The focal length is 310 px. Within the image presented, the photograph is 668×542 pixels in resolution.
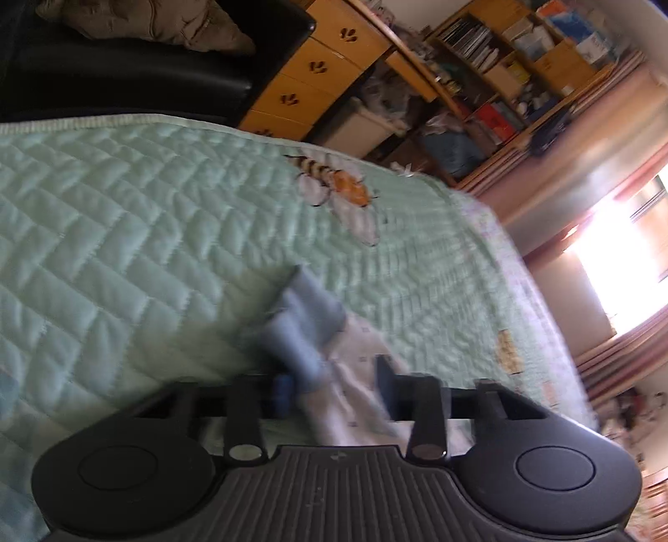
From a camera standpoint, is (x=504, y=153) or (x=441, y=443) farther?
(x=504, y=153)

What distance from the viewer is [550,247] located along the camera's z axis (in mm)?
1855

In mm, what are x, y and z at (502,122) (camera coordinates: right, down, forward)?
(1035, -1036, 1558)

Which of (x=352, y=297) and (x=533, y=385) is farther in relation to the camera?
(x=533, y=385)

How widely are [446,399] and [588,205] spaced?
2412mm

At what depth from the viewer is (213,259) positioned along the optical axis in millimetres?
144

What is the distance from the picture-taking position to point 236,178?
18.8 cm

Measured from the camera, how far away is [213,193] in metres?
0.17

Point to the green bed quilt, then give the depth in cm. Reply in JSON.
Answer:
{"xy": [125, 234], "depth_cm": 11.3}

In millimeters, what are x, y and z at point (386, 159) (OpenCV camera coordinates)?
(339, -890, 2019)

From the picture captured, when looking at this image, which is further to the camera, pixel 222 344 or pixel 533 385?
pixel 533 385

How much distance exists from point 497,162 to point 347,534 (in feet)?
7.10

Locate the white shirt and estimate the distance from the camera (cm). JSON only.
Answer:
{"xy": [355, 400], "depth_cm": 16.5}

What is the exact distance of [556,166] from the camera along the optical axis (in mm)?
1633

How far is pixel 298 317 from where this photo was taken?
15.6cm

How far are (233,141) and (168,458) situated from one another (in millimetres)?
222

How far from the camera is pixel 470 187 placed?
1.87 meters

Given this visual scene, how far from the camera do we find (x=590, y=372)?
5.961 feet

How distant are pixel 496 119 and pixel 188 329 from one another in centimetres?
209.8
